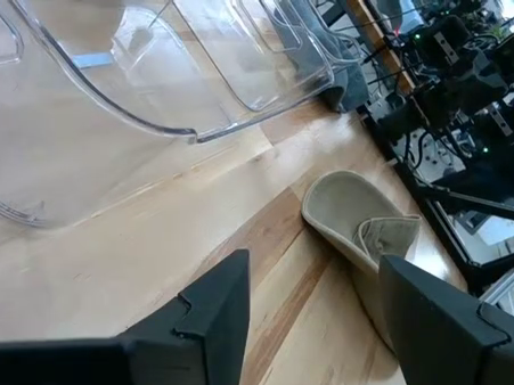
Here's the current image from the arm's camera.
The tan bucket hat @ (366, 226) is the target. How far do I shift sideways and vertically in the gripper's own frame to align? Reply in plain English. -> To line the gripper up with the tan bucket hat @ (366, 226) in its own frame, it should move 76 mm right and 119 mm down.
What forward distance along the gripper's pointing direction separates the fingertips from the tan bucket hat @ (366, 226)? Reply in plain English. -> Counting only the direction the gripper points, the tan bucket hat @ (366, 226) is ahead of the jaw tips by 320 mm.
